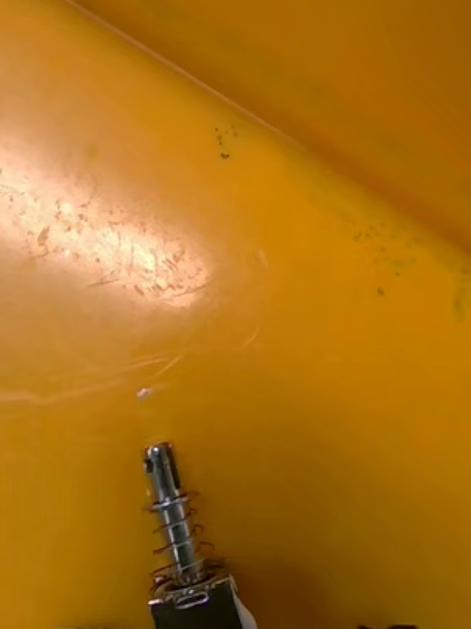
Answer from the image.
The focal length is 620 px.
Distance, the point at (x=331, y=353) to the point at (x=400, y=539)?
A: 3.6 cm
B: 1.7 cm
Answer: A: 3.6 cm
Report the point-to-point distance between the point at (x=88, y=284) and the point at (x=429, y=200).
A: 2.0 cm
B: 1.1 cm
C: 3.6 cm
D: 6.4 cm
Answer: D: 6.4 cm
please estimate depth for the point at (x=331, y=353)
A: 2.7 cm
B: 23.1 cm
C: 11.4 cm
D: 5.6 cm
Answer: C: 11.4 cm
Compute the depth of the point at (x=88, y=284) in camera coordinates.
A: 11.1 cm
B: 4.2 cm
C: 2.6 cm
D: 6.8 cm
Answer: A: 11.1 cm
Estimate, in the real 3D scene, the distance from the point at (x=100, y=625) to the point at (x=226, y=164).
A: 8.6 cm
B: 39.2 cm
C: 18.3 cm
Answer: A: 8.6 cm
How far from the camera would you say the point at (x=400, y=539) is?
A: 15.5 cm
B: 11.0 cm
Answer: B: 11.0 cm
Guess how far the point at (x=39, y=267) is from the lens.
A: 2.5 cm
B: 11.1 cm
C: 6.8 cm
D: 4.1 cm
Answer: B: 11.1 cm
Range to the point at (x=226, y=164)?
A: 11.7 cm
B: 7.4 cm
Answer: A: 11.7 cm
